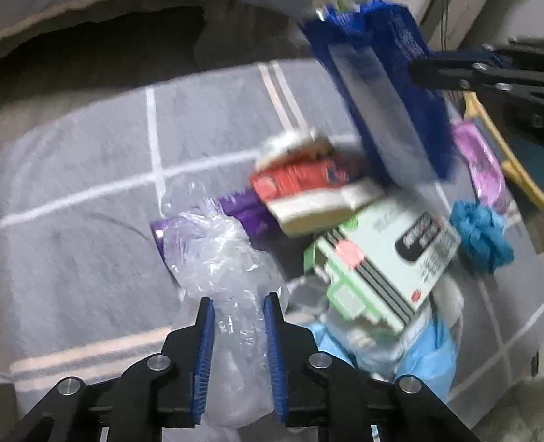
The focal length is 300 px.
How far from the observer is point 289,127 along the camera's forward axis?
10.05 inches

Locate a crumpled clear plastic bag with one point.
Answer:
(221, 261)

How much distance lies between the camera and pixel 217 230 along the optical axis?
14.0 cm

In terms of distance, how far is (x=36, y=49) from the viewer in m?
0.567

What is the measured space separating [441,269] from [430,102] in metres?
0.110

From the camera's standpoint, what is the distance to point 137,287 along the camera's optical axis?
18.1 centimetres

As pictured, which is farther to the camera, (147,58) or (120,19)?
(120,19)

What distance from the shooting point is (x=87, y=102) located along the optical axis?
0.509 meters

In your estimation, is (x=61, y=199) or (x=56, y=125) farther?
(x=56, y=125)

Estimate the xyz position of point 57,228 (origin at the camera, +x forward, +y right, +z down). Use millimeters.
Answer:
(183, -162, 4)

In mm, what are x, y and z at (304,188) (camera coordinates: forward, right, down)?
(188, 21, -21)

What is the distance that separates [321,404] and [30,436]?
0.074 metres

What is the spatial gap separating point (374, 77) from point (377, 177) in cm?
8.5

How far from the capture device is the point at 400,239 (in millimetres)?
186

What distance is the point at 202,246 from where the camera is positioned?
0.449 ft

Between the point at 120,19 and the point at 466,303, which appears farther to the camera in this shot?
the point at 120,19

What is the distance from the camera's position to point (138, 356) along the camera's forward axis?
0.533 ft
